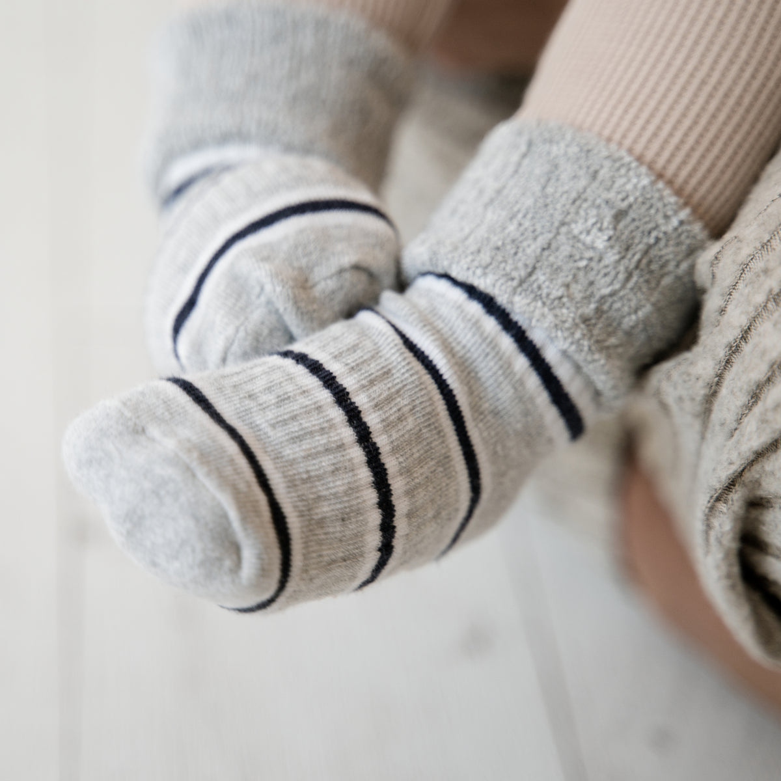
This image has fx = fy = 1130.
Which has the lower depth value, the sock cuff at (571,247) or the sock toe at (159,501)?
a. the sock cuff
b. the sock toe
b
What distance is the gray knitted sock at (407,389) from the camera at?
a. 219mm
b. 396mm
a
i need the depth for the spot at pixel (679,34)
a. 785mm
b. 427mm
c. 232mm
c
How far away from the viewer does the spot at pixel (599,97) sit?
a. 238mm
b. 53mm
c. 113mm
a
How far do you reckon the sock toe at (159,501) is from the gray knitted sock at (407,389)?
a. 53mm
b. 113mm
a
